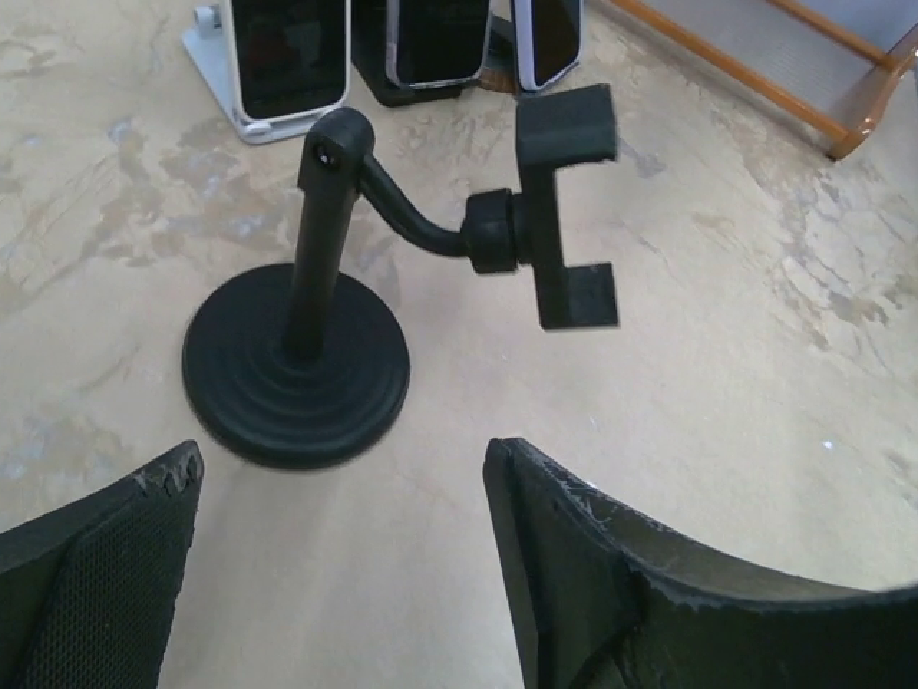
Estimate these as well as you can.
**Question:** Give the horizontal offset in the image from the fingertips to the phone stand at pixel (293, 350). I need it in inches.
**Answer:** Just about 1.5 in to the left.

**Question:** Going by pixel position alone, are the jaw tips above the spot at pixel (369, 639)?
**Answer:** Yes.

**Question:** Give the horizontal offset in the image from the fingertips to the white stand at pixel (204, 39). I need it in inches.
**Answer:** Just about 4.6 in to the left.

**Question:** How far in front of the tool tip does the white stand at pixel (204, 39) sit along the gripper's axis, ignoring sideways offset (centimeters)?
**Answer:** 35.0 cm in the pointing direction.

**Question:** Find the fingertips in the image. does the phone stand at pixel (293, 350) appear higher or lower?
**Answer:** The phone stand at pixel (293, 350) is higher in the image.

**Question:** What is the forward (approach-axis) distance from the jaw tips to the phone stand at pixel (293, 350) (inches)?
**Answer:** Something like 4.5 in.

